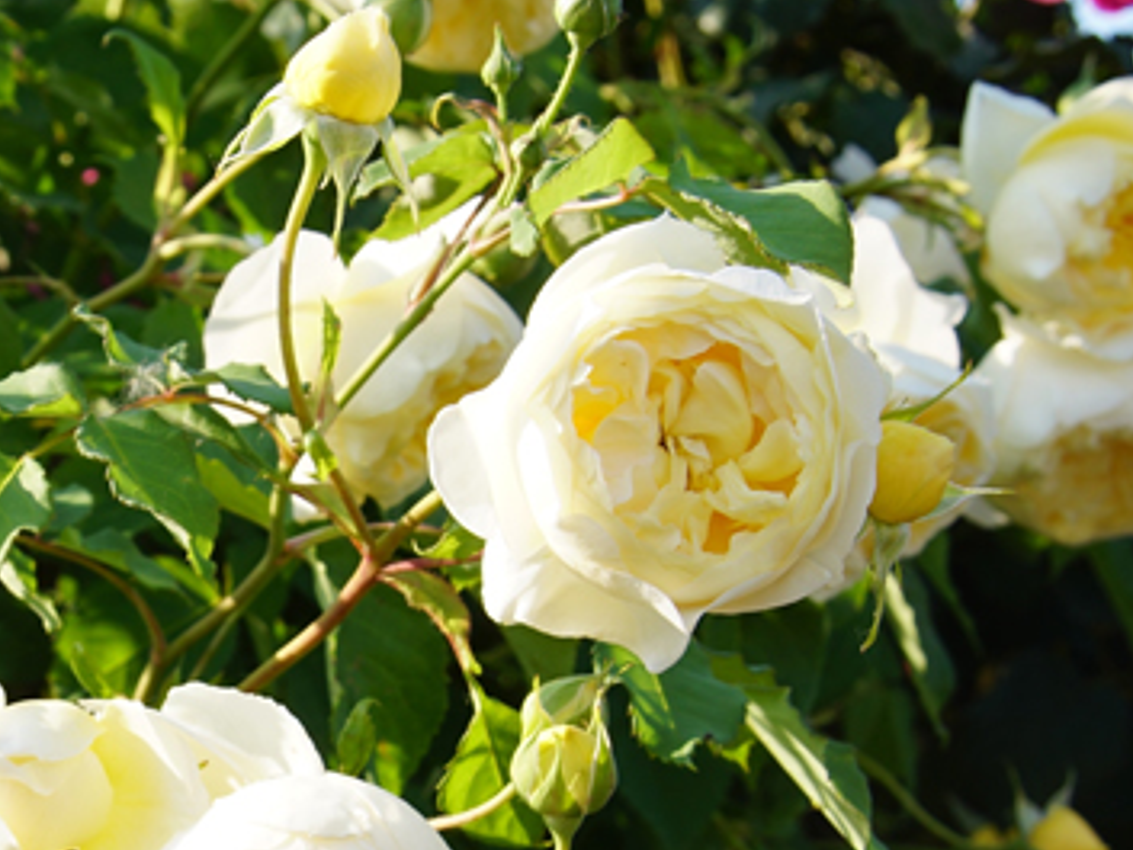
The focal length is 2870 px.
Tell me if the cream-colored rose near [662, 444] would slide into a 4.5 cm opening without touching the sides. No.
